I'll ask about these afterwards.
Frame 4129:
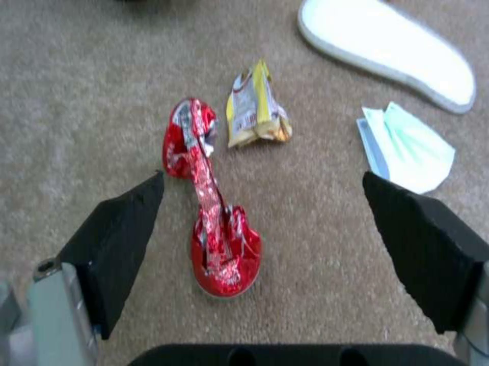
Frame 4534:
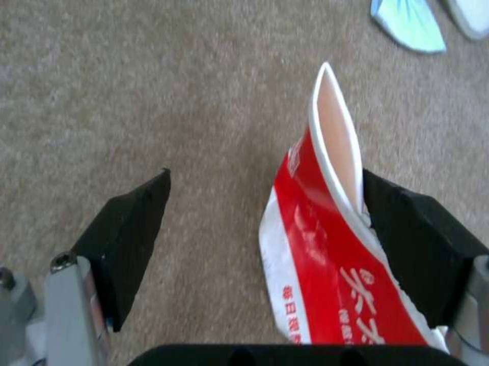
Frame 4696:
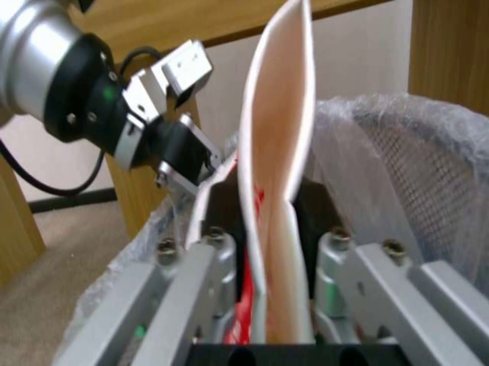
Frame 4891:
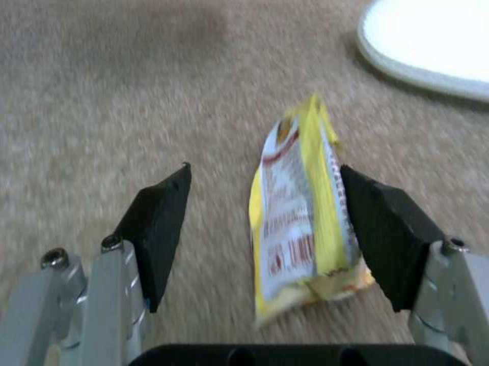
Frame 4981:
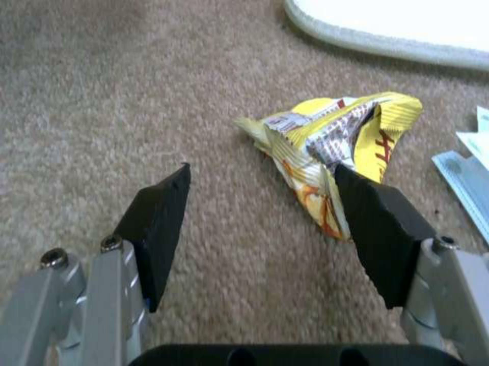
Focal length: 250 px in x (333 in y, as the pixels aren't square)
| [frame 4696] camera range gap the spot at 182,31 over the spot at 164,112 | 3.5 in |
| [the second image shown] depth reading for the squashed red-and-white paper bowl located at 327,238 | 5.7 in |
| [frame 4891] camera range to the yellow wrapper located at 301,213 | 5.0 in |
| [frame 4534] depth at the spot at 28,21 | 7.5 in |
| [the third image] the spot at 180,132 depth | 6.5 in |
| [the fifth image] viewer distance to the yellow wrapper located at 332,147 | 5.0 in |
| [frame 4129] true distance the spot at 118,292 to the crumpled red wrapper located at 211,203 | 4.4 in |
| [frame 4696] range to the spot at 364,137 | 6.7 in |
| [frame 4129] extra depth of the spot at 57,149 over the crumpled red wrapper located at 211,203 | 1.8 in |
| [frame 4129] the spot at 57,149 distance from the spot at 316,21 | 13.7 in |
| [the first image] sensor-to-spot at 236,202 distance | 9.2 in |
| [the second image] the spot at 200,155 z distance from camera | 8.0 in |
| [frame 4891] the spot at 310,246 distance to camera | 4.7 in |
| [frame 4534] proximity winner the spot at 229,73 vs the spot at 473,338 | The spot at 473,338 |
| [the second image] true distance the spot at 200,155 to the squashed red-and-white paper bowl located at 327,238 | 4.4 in |
